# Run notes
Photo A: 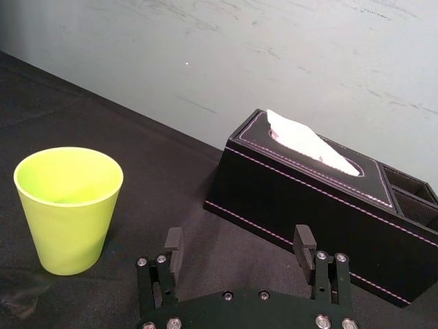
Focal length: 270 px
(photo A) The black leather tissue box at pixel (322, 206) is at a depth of 0.260 meters.
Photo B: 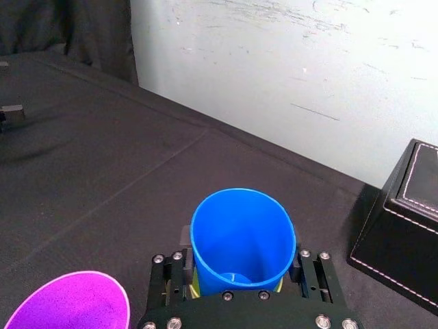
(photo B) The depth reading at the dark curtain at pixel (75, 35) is 0.731 meters.
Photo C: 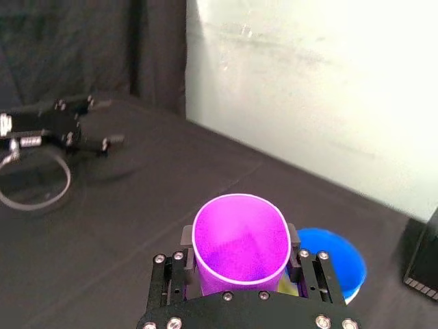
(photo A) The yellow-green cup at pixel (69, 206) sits 0.154 meters from the camera.
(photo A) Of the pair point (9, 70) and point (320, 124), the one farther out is point (320, 124).
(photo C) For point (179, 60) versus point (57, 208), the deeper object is point (179, 60).
